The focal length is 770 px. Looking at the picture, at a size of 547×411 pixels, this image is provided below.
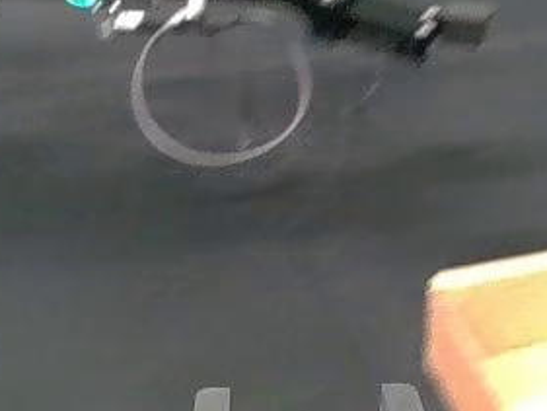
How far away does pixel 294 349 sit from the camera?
30.1cm

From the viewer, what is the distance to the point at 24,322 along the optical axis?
12.50 inches

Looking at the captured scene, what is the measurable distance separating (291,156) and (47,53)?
22.1 centimetres

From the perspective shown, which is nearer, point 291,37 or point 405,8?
point 405,8

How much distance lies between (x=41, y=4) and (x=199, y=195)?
0.32m

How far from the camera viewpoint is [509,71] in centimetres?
48.9

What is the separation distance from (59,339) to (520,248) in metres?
0.20

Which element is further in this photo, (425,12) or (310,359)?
(425,12)

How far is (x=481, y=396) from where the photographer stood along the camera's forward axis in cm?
24.3

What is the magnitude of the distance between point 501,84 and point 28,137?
0.29 meters

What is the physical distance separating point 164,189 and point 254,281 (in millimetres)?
85

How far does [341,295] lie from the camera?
0.33m

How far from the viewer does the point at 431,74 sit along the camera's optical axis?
48.7 cm

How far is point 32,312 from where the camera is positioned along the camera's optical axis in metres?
0.32

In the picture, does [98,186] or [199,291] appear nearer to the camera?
[199,291]

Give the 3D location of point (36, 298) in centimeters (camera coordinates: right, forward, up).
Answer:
(-10.2, 32.9, -4.0)

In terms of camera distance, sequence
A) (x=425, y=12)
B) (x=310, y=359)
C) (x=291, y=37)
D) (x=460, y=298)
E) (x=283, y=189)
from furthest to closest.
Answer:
1. (x=291, y=37)
2. (x=283, y=189)
3. (x=425, y=12)
4. (x=310, y=359)
5. (x=460, y=298)

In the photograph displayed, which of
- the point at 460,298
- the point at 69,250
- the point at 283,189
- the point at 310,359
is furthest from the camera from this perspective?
the point at 283,189

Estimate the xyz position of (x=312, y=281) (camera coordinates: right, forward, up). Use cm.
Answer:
(1.7, 33.3, -3.2)

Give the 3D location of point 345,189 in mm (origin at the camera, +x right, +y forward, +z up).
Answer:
(36, 387, 8)

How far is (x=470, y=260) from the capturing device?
342mm

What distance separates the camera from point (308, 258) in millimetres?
345

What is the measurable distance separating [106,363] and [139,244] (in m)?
0.07
